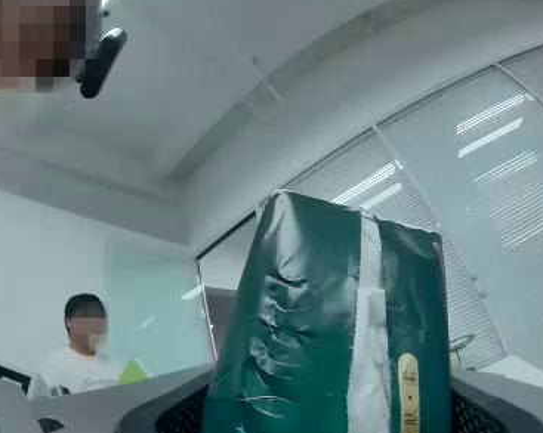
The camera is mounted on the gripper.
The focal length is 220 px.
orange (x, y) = Can't see any orange
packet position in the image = (293, 362)
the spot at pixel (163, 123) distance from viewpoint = 2.28 metres
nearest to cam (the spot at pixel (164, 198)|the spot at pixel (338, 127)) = The spot at pixel (338, 127)
